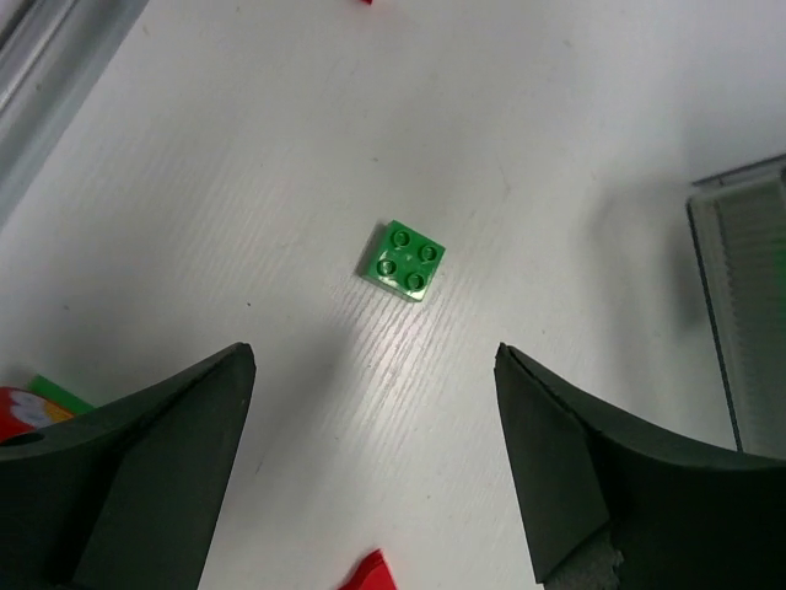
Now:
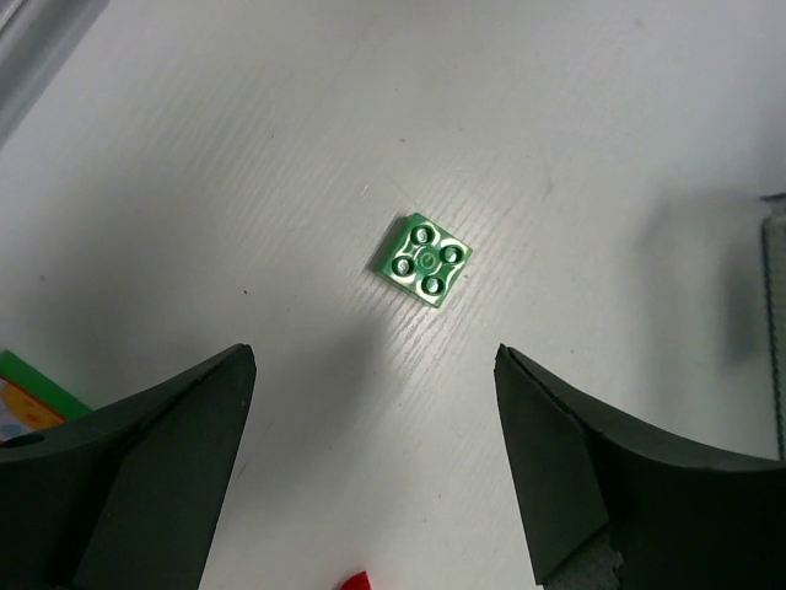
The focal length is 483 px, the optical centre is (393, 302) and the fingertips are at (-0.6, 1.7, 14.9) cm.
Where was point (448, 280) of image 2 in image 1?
[427, 277]
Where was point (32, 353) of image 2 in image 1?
[61, 375]
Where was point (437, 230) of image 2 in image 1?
[413, 234]
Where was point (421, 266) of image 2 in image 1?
[402, 267]
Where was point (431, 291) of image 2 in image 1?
[413, 288]
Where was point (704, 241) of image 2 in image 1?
[647, 224]
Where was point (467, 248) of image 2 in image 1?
[441, 247]
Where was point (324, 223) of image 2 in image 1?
[314, 236]
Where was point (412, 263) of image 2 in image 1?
[394, 264]
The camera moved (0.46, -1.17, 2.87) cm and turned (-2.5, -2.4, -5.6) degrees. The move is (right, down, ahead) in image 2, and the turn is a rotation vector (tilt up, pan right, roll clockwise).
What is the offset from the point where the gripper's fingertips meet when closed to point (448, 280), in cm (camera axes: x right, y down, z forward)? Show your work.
Same point in image 1: (427, 277)
Lens distortion: small
Without the rotation = (427, 277) rotated by (2.5, 2.4, 5.6) degrees = (451, 260)
Parallax in y = 260 - 280 = -20 px
Pixels from centre = 260 - 302 = -42 px
Depth = (focal length * move down - pixels from centre * move ahead) / parallax = (483 * (-1.17) - (-42) * 2.87) / (-20) = (-565.11 - (-120.54)) / (-20) = -444.57 / (-20) = 22.2 cm
Right of the camera = (x - centre x) * depth / focal length = (448 - 393) * 22.2 / 483 = 2.5 cm
Down from the camera = (y - centre y) * depth / focal length = (280 - 302) * 22.2 / 483 = -1.0 cm
Offset = (right, down, depth) - fingertips = (2.5, -1.0, 22.2) - (-0.6, 1.7, 14.9) = (3.1, -2.7, 7.3) cm
Between the fingers? no
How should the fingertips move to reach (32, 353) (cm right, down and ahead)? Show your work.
Same point in image 1: (61, 375)
Lens distortion: small
Without the rotation = (61, 375) rotated by (2.5, 2.4, 5.6) degrees = (87, 321)
Parallax in x = 87 - 32 = 55 px
Pixels from centre = 87 - 393 = -306 px
Depth = (focal length * move right - pixels from centre * move ahead) / parallax = (483 * 0.46 - (-306) * 2.87) / 55 = (222.18 - (-878.22)) / 55 = 1100.4 / 55 = 20.0 cm
Right of the camera ~ -15.2 cm
Down from the camera ~ 2.1 cm
Offset = (right, down, depth) - fingertips = (-15.2, 2.1, 20.0) - (-0.6, 1.7, 14.9) = (-14.6, 0.4, 5.1) cm
Between the fingers? no
